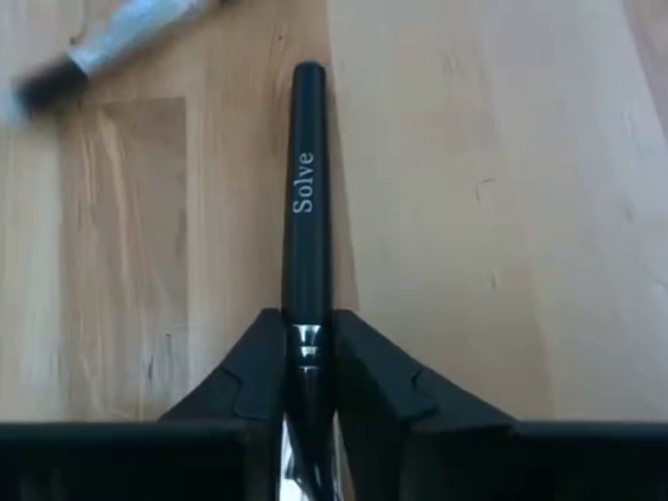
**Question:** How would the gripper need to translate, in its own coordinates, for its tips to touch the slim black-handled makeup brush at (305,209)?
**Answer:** Roughly 2 mm left, 30 mm up and 2 mm forward.

